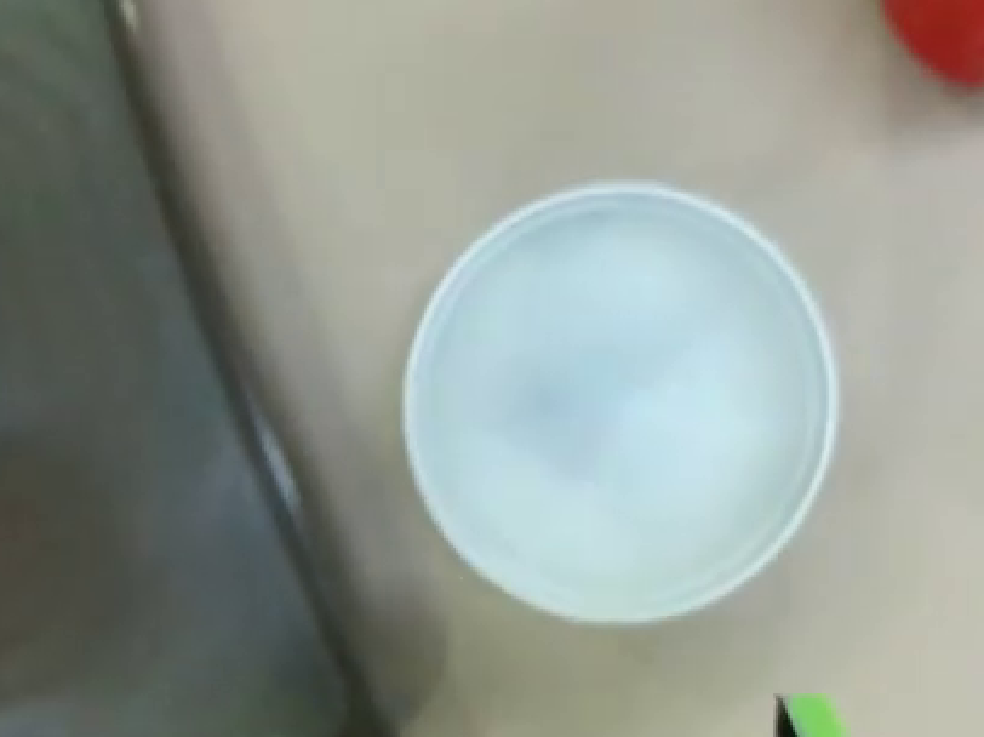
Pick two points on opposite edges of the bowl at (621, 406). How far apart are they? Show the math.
Actual size ≈ 13.7 cm
Edge pixels: (619, 183), (619, 624)
Size in the image = 624 − 183 = 441 px
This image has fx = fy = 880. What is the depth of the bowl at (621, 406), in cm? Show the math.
Distance = focal length × actual size / size in the image = 880 × 13.7 / 441 = 27.3 cm
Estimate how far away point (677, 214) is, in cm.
26.9
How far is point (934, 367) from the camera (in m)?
0.281
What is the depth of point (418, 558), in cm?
27.4
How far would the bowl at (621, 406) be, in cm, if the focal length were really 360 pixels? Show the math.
Distance = focal length × actual size / size in the image = 360 × 13.7 / 441 = 11.2 cm
